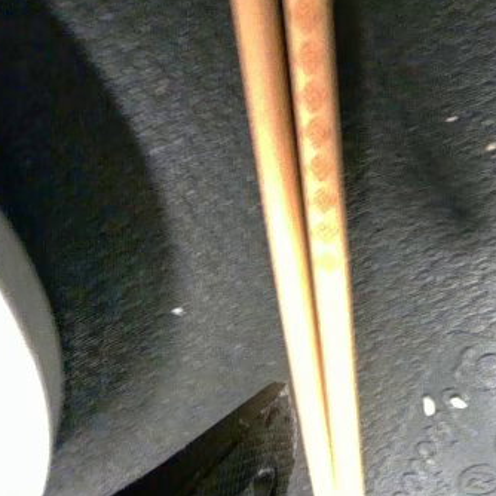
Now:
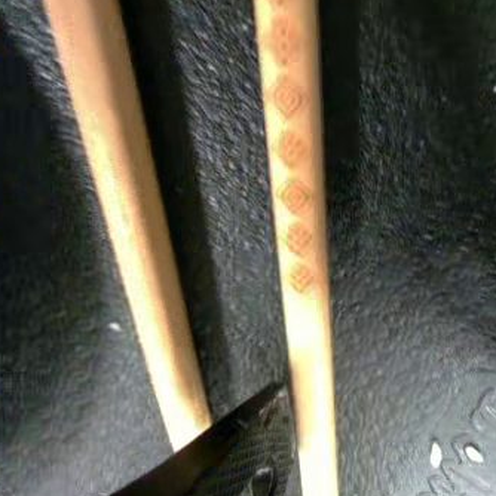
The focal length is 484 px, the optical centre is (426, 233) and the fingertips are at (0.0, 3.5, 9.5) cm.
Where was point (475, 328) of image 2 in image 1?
[452, 298]
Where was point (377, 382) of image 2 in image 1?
[379, 346]
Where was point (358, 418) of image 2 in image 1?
[366, 377]
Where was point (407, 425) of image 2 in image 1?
[404, 383]
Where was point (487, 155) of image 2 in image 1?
[448, 165]
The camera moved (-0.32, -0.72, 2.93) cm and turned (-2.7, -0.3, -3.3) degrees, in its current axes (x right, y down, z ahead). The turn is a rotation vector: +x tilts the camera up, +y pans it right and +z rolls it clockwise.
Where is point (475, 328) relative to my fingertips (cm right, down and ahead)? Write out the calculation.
In image 1: (452, 298)
Lens distortion: small
With the camera's turn undone = (452, 298) rotated by (2.7, 0.3, 3.3) degrees = (451, 276)
Parallax in y = 276 − 328 = -52 px
Pixels from centre = 276 − 233 = 43 px
Depth = (focal length × move down − pixels from centre × move ahead) / parallax = (484 × (-0.72) − 43 × 2.93) / (-52) = (-348.48 − 125.99) / (-52) = -474.47 / (-52) = 9.1 cm
Right of the camera = (x − centre x) × depth / focal length = (475 − 426) × 9.1 / 484 = 0.9 cm
Down from the camera = (y − centre y) × depth / focal length = (328 − 233) × 9.1 / 484 = 1.8 cm
Offset = (right, down, depth) − fingertips = (0.9, 1.8, 9.1) − (0.0, 3.5, 9.5) = (0.9, -1.7, -0.4) cm
Would closing now pinch that exact spot? maybe
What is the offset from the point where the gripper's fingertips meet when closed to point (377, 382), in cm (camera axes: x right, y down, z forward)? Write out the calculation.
In image 1: (379, 346)
Lens distortion: small
With the camera's turn undone = (379, 346) rotated by (2.7, 0.3, 3.3) degrees = (376, 319)
Parallax in y = 319 − 382 = -63 px
Pixels from centre = 319 − 233 = 86 px
Depth = (focal length × move down − pixels from centre × move ahead) / parallax = (484 × (-0.72) − 86 × 2.93) / (-63) = (-348.48 − 251.98) / (-63) = -600.46 / (-63) = 9.5 cm
Right of the camera = (x − centre x) × depth / focal length = (377 − 426) × 9.5 / 484 = -1.0 cm
Down from the camera = (y − centre y) × depth / focal length = (382 − 233) × 9.5 / 484 = 2.9 cm
Offset = (right, down, depth) − fingertips = (-1.0, 2.9, 9.5) − (0.0, 3.5, 9.5) = (-1.0, -0.6, 0.0) cm
Would closing now pinch that exact spot? yes
